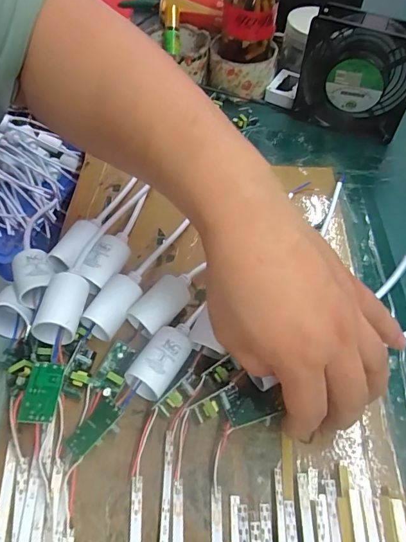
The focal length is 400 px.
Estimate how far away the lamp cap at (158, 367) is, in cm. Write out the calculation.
Endpoints: (186, 328), (136, 393)
Real size ≈ 5.7 cm
Size in pixels = sqrt((186 - 136)^2 + (393 - 328)^2) = 82 px
Distance from the camera = focal length * real size / size in pixels = 400 * 5.7 / 82 = 27.8 cm
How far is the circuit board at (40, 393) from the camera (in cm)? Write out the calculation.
Endpoints: (50, 362), (32, 423)
Real size ≈ 4.0 cm
Size in pixels = sqrt((50 - 32)^2 + (423 - 362)^2) = 64 px
Distance from the camera = focal length * real size / size in pixels = 400 * 4.0 / 64 = 25.0 cm
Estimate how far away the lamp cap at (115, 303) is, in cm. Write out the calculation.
Endpoints: (135, 276), (91, 333)
Real size ≈ 5.4 cm
Size in pixels = sqrt((135 - 91)^2 + (333 - 276)^2) = 72 px
Distance from the camera = focal length * real size / size in pixels = 400 * 5.4 / 72 = 30.0 cm
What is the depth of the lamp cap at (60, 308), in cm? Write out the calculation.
Endpoints: (73, 273), (48, 344)
Real size ≈ 5.2 cm
Size in pixels = sqrt((73 - 48)^2 + (344 - 273)^2) = 75 px
Distance from the camera = focal length * real size / size in pixels = 400 * 5.2 / 75 = 27.7 cm
